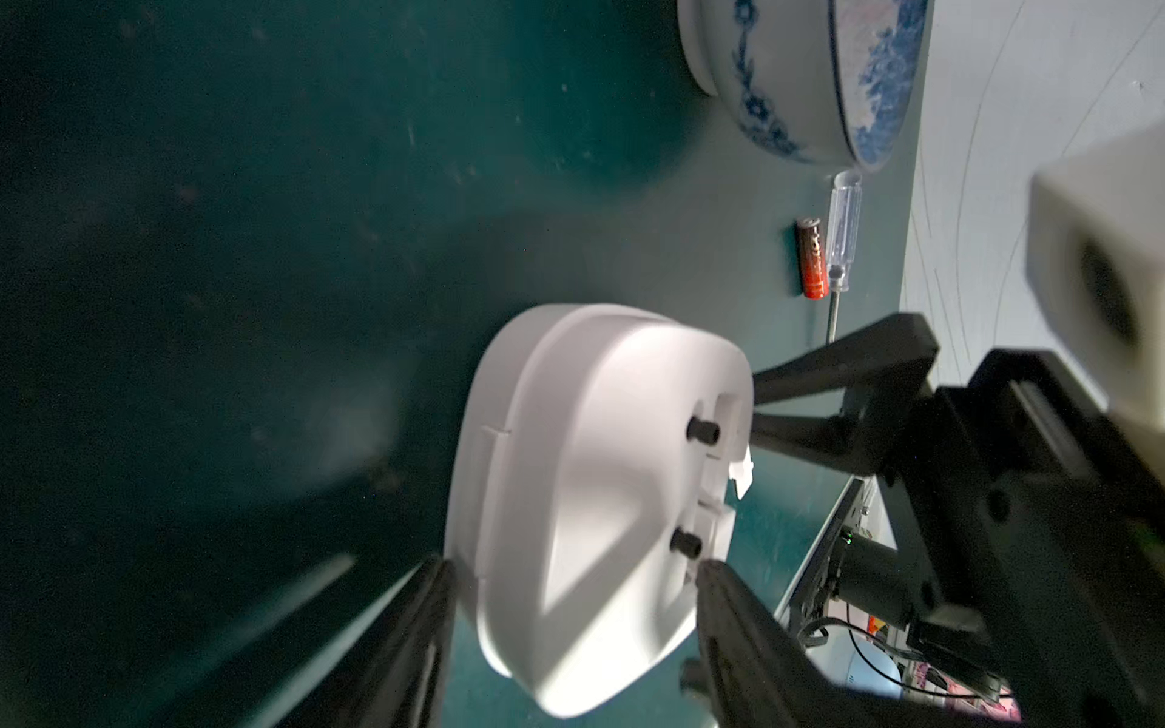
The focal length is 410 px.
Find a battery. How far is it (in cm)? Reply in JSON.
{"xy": [810, 246], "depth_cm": 23.9}
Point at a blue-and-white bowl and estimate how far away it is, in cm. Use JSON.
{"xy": [807, 67], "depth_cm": 10.0}
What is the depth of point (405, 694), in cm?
6.4
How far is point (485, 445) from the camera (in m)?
0.09
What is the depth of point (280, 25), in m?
0.07
